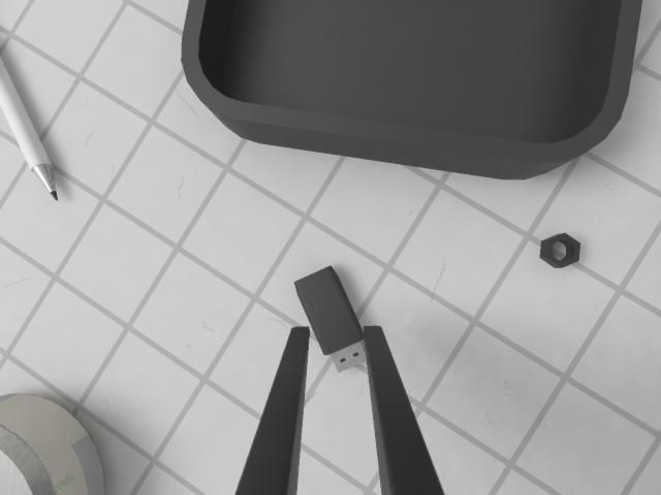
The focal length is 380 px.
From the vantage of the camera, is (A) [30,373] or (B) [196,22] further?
(A) [30,373]

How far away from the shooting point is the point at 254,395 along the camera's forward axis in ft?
0.570

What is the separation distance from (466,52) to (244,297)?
0.486 ft

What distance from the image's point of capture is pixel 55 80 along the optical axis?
0.619ft

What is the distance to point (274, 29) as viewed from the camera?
0.178 meters

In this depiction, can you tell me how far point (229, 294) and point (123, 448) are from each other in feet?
0.284

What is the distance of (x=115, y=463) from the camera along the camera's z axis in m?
0.177

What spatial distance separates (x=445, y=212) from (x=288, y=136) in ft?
0.249

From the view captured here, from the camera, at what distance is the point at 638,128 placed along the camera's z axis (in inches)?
6.53

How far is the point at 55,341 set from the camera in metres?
0.183

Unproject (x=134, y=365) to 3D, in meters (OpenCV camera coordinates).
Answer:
(-0.091, 0.055, 0.179)

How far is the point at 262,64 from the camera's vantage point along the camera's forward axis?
17.7 centimetres

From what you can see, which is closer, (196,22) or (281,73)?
(196,22)

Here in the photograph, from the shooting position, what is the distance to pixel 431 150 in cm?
14.6

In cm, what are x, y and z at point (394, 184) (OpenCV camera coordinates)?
(2.9, -2.9, 17.3)

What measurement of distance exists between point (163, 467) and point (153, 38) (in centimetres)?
20.2
